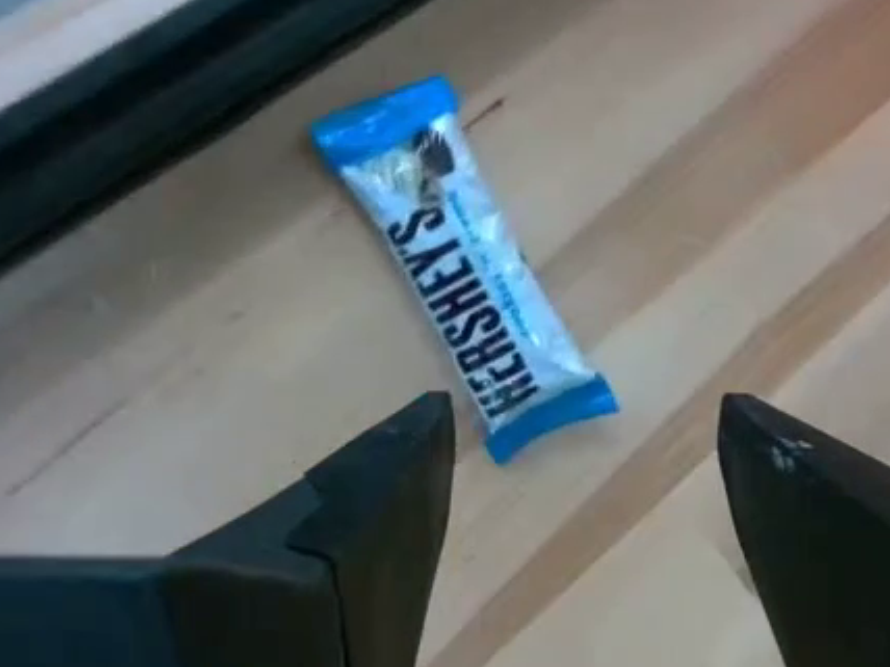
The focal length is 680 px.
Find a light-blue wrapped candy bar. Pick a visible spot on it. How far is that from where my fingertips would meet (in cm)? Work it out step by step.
Where the fingertips would meet: at (595, 428), depth ~ 11.0 cm
Light-blue wrapped candy bar: at (466, 327), depth ~ 15.4 cm
Ahead = object depth - fingertip depth = 15.4 - 11.0 = 4.4 cm
Right of the fingertips ~ -2.5 cm
Down from the fingertips ~ -1.5 cm
Straight-line distance = sqrt(ahead**2 + right**2 + down**2) = sqrt(4.4**2 + (-2.5)**2 + (-1.5)**2) = 5.3 cm
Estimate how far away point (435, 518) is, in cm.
9.1
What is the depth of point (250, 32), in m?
0.14
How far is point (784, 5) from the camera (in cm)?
19.5
